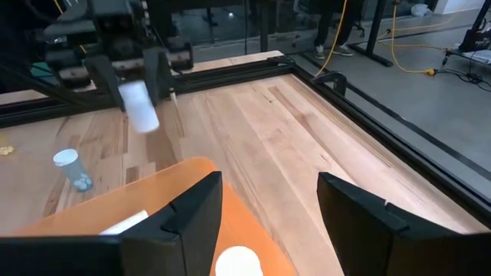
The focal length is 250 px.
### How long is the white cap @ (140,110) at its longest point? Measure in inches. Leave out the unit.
2.5

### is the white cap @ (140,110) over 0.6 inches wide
Yes

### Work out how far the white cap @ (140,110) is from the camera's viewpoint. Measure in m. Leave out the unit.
0.308

